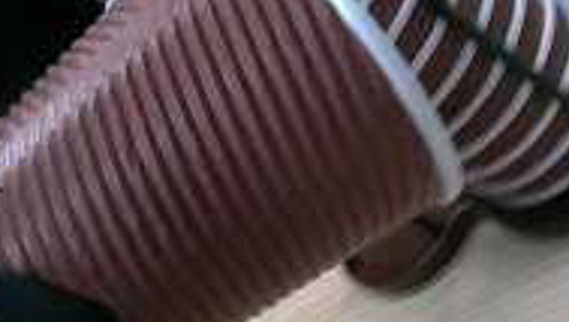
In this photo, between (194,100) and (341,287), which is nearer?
(194,100)

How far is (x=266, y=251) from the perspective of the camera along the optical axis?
0.125 m

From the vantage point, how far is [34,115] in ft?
0.424

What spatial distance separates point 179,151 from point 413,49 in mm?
127

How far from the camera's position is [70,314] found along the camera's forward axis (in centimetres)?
11.7

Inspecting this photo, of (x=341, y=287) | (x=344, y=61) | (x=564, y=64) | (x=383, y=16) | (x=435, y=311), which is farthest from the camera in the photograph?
(x=341, y=287)

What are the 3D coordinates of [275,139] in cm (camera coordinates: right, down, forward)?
(-0.2, -0.4, 11.7)

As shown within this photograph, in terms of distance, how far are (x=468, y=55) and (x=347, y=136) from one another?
0.400 feet

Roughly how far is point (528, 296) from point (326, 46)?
20.7cm

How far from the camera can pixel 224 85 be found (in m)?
0.116

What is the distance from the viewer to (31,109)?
132 mm

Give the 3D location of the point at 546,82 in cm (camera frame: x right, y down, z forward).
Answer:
(9.1, -2.7, 23.2)

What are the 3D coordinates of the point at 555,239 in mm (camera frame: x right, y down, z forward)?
(113, 33, 281)

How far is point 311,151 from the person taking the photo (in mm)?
118

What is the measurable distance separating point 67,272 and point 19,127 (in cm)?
3.3

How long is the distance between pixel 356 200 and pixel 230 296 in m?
0.031

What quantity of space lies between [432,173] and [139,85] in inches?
2.31

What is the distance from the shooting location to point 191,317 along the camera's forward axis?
0.420ft

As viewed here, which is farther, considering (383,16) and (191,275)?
(383,16)

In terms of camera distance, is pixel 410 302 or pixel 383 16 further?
pixel 410 302

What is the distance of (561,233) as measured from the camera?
0.275 m

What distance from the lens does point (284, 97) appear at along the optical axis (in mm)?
115

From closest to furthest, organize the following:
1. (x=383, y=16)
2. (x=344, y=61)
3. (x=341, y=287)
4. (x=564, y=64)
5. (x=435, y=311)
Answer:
1. (x=344, y=61)
2. (x=383, y=16)
3. (x=564, y=64)
4. (x=435, y=311)
5. (x=341, y=287)
